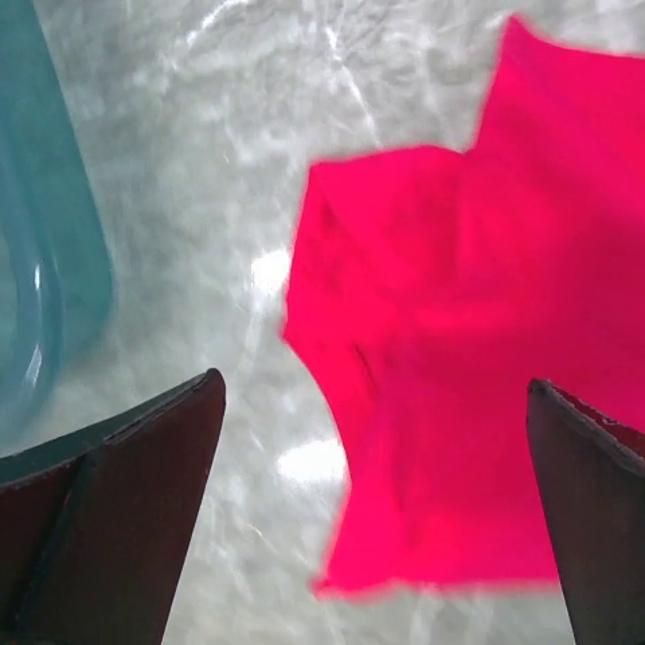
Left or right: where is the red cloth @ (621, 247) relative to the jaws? Compared with the jaws, the red cloth @ (621, 247) is off to the right.
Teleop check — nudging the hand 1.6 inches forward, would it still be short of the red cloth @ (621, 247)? yep
